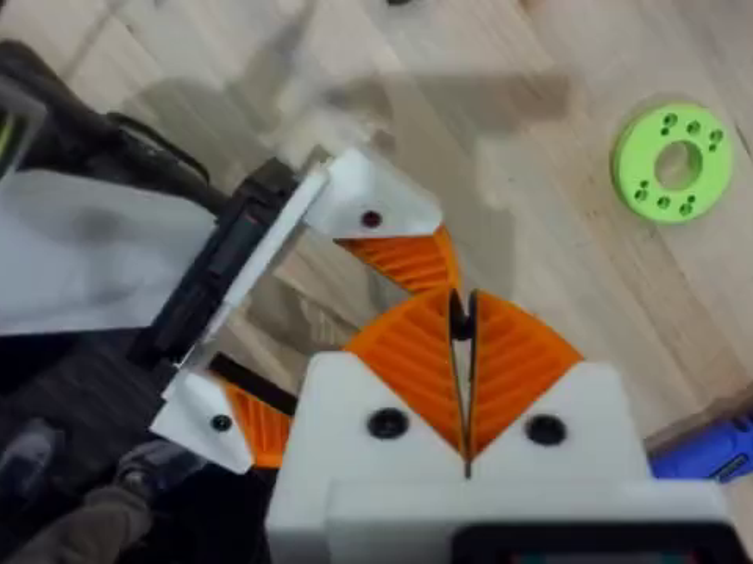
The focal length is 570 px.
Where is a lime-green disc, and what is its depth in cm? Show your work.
Location: (681, 126)
Opposite edges: (629, 206), (716, 119)
Span in pixels = √((716 - 629)² + (206 - 119)²) = 123 px
Actual span ≈ 8.7 cm
Distance from the camera = focal length × actual span / span in pixels = 570 × 8.7 / 123 = 40.3 cm
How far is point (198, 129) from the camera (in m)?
0.41
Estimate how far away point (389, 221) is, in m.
0.26
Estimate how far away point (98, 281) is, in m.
0.20
